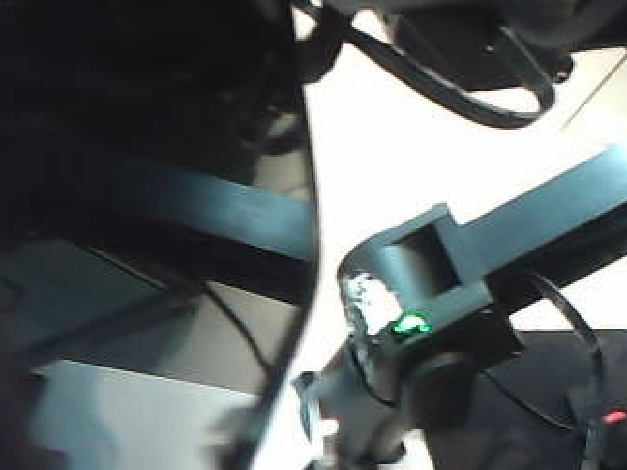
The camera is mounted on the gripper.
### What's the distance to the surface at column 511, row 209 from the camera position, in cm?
40.3 centimetres

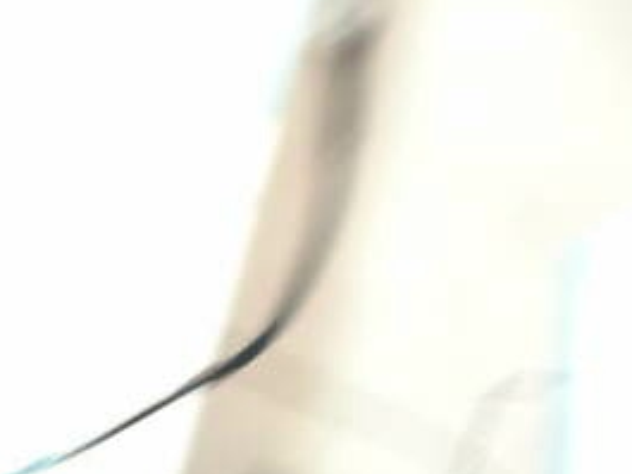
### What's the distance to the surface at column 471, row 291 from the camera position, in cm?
141.8 centimetres

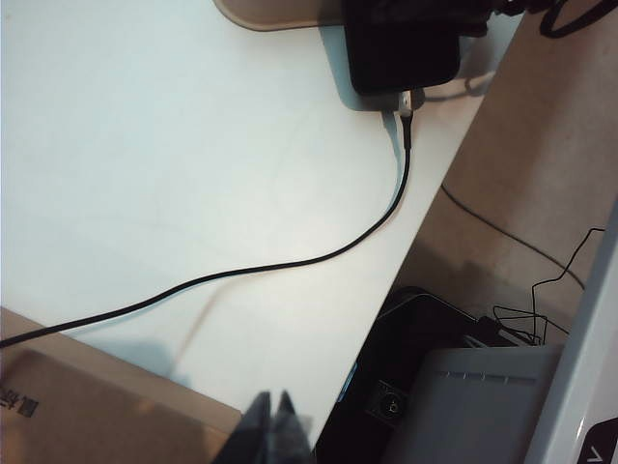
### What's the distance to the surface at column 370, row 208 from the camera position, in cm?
34.6 centimetres

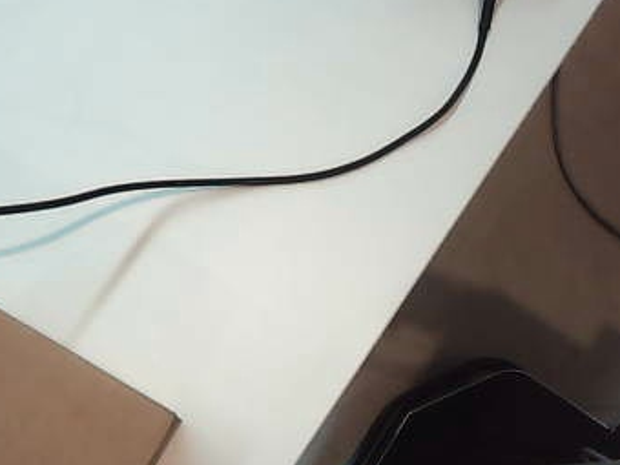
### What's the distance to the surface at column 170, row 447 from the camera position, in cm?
35.6 centimetres

